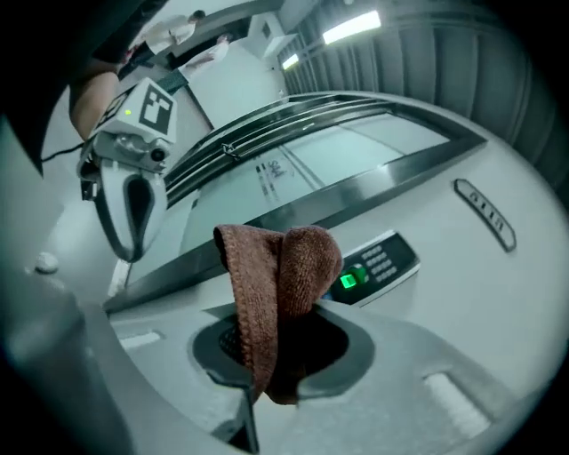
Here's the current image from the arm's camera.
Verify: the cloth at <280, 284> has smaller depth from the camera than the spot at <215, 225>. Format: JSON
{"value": true}

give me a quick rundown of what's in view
A gripper is holding a piece of fabric in front of a pale machine with a control panel and a large framed lid or window. A second handheld gripper with a square black-and-white marker is on the left, with someone's arm behind it. There are ceiling lights at the top and people in the background.

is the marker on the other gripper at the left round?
No, the marker on that gripper is square.

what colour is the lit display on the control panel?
The lit display is green.

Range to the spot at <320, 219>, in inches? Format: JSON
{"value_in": 10.7}

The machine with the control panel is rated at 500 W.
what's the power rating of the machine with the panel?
500 W

